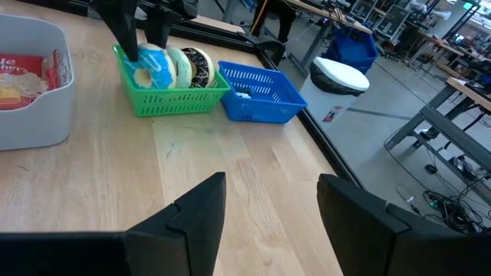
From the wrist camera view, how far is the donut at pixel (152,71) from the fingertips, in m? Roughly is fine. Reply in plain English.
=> The donut at pixel (152,71) is located 0.28 m from the end effector's fingertips.
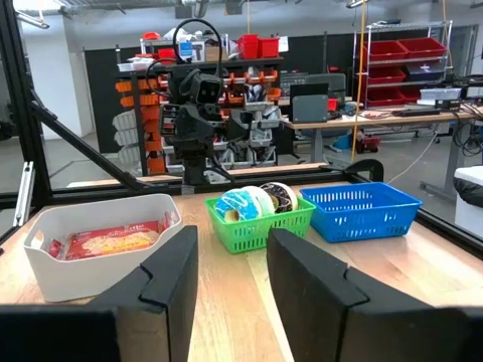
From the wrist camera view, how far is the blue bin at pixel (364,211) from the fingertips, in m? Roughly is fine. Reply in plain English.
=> The blue bin at pixel (364,211) is located 0.43 m from the end effector's fingertips.
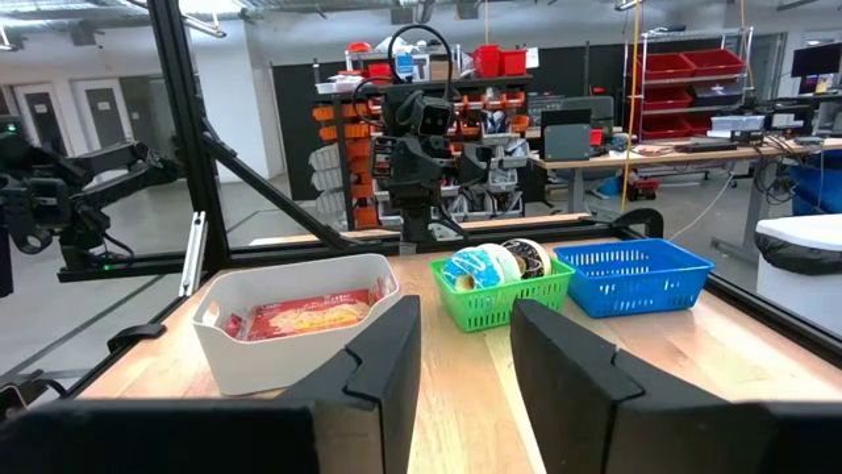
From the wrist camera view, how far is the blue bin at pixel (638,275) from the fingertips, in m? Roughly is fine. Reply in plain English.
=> The blue bin at pixel (638,275) is located 0.43 m from the end effector's fingertips.
